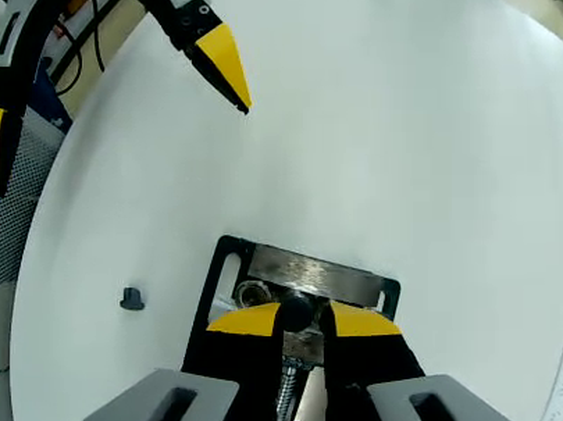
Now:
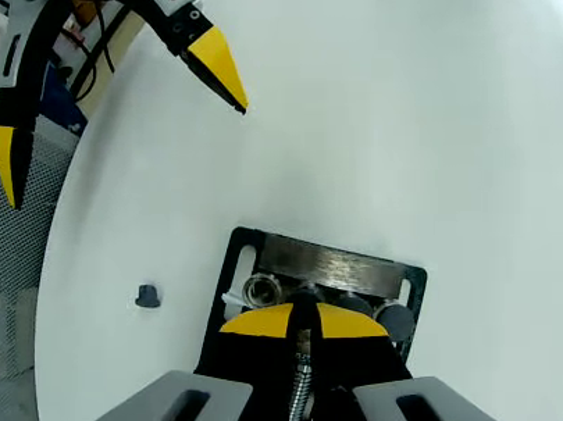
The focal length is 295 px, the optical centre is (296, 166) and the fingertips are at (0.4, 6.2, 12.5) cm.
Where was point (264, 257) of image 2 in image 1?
[254, 265]
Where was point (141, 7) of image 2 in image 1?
out of view
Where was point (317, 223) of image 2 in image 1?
[303, 233]
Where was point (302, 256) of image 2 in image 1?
[288, 265]
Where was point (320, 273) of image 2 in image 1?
[305, 281]
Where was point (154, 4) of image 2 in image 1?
out of view
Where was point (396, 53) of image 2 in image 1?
[383, 75]
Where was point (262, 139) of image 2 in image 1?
[255, 146]
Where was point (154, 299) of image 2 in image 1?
[138, 302]
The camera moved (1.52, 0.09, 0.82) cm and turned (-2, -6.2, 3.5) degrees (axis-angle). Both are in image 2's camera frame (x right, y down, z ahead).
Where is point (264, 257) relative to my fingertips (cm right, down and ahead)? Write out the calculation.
Same point in image 1: (254, 265)
Lens distortion: small
Corrected for the turn = (254, 265) rotated by (2, 6.2, -3.5) degrees = (292, 254)
Parallax in x = 292 - 264 = 28 px
Pixels from centre = 292 - 296 = -4 px
Depth = (focal length * move right - pixels from centre * move ahead) / parallax = (295 * 1.52 - (-4) * 0.82) / 28 = (448.4 - (-3.28)) / 28 = 451.68 / 28 = 16.1 cm
Right of the camera: about -1.8 cm
Down from the camera: about 5.2 cm
From the fingertips = (right, down, depth) - fingertips = (-1.8, 5.2, 16.1) - (0.4, 6.2, 12.5) = (-2.2, -1.0, 3.6) cm
Between the fingers? no
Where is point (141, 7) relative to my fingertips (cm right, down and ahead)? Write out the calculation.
Same point in image 1: out of view, so can't triangulate
Estimated depth: about 14.2 cm
Right of the camera: about -9.5 cm
Down from the camera: about -9.7 cm
From the fingertips = (right, down, depth) - fingertips = (-9.5, -9.7, 14.2) - (0.4, 6.2, 12.5) = (-9.9, -15.9, 1.7) cm
Between the fingers? no
